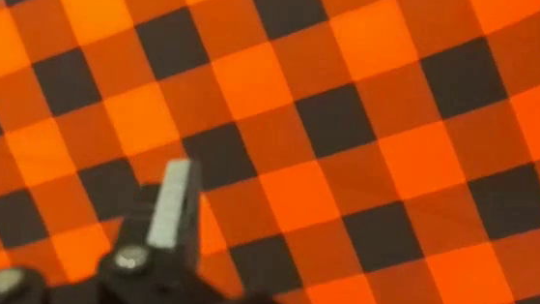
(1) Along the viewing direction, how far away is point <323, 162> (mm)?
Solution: In this image, the depth of point <323, 162> is roughly 484 mm.
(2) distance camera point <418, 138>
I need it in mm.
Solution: Looking through the camera, point <418, 138> is about 463 mm away.
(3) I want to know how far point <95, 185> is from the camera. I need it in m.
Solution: Relative to the camera, point <95, 185> sits at a depth of 0.532 m.
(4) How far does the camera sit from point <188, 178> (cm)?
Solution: In this image, the depth of point <188, 178> is roughly 14.9 cm.
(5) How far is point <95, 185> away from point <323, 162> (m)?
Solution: Point <323, 162> lies at a distance from point <95, 185> of about 0.175 m.
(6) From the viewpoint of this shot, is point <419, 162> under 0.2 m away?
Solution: no
